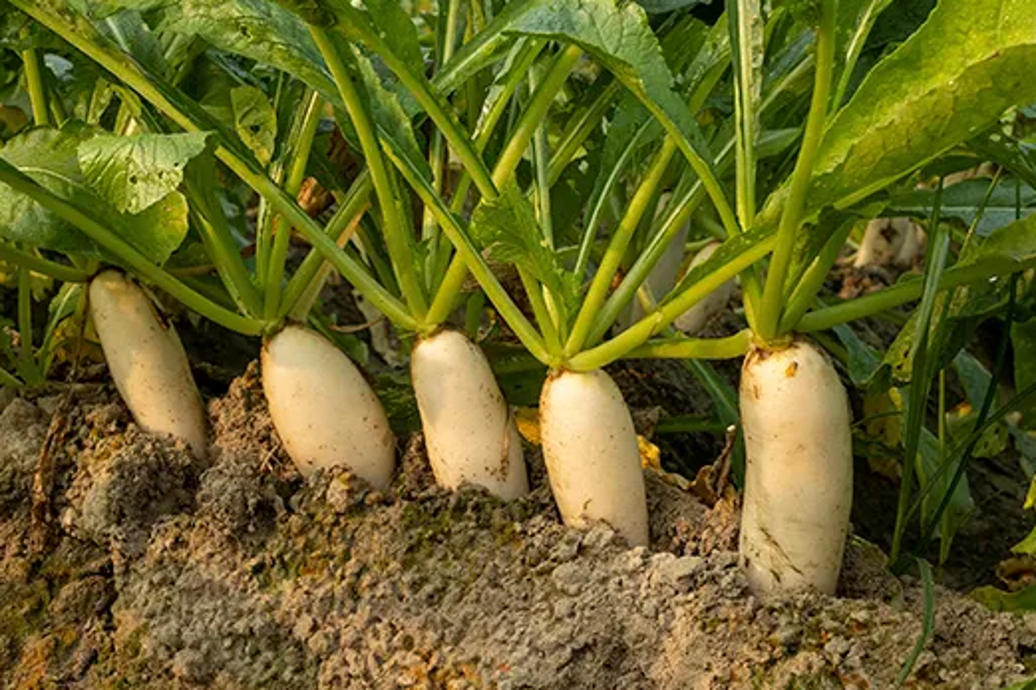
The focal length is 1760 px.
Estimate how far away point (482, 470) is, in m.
1.086
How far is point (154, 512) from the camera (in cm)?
112.7
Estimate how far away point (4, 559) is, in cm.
112.7
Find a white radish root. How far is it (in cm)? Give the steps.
Pixel: (794, 470)
Opposite edges: (794, 341), (794, 591)
Span in the image = 591 − 341 = 250 px
Real span ≈ 14.0 cm
Distance from the camera = focal length × real span ÷ span in the image = 1760 × 14.0 ÷ 250 = 98.6 cm
